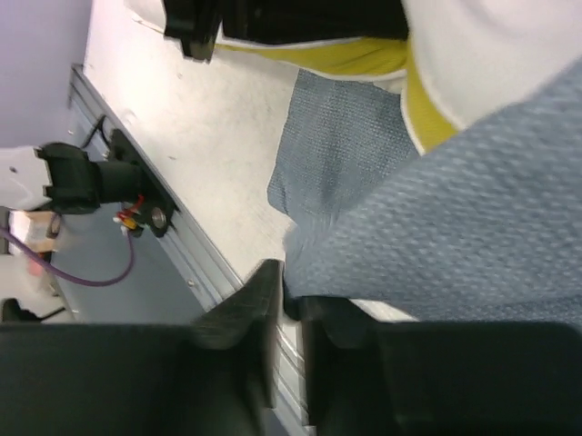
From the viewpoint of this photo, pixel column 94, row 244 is 728 mm away.
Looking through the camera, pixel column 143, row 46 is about 500 mm away.
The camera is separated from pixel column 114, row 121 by 590 mm.
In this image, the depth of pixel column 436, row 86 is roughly 146 mm.
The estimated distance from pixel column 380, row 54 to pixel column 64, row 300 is 1027 mm.
